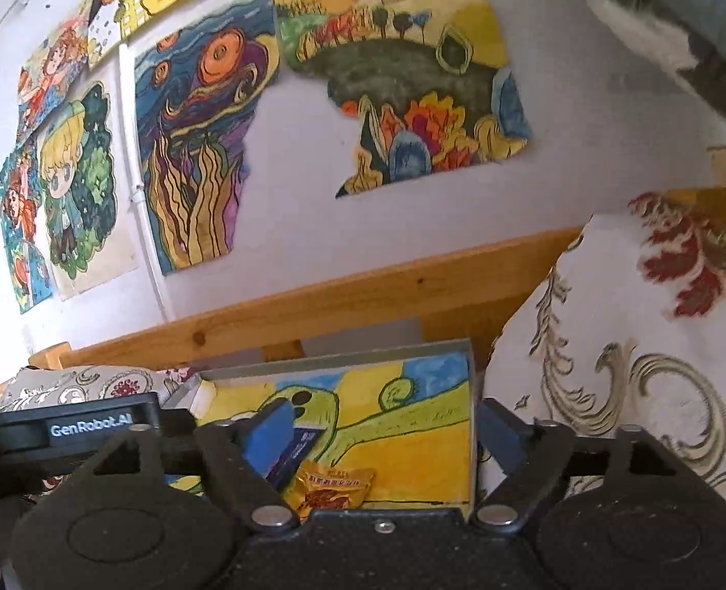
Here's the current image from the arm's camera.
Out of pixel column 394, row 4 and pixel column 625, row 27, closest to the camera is pixel column 625, row 27.
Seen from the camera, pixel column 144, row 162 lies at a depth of four hundred ninety-two millimetres.
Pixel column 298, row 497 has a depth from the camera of two hundred sixty-nine millimetres.
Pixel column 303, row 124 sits four hundred forty millimetres from the camera.
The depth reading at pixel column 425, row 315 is three hundred ninety-two millimetres.
